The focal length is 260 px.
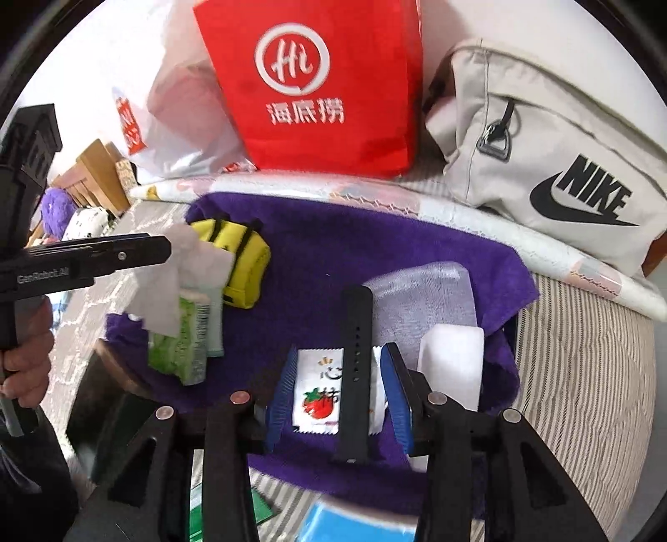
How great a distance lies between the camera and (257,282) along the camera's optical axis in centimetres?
21.2

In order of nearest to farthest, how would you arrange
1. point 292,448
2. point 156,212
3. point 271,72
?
point 292,448, point 271,72, point 156,212

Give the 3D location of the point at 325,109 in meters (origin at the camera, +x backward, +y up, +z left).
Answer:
(-0.226, 0.182, 0.014)

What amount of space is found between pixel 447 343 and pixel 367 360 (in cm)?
6.6

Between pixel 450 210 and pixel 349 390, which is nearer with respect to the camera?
pixel 349 390

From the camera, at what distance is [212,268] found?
19.3cm

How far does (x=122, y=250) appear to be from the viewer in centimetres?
11.3

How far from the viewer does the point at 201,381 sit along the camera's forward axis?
17.5 cm

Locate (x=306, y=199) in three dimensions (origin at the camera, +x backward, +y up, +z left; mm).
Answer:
(-234, 80, 31)

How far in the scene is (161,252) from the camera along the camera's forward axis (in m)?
0.141

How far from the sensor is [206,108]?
0.851 ft

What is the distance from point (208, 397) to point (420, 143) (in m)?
0.342

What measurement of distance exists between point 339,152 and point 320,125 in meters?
0.040

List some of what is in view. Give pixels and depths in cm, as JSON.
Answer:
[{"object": "black strap", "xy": [354, 367], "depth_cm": 17.2}]

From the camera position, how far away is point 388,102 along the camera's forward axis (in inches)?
7.85

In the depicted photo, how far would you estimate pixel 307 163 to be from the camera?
11.74 inches

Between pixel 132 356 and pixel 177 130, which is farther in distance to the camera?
pixel 177 130

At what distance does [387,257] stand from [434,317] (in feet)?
0.216
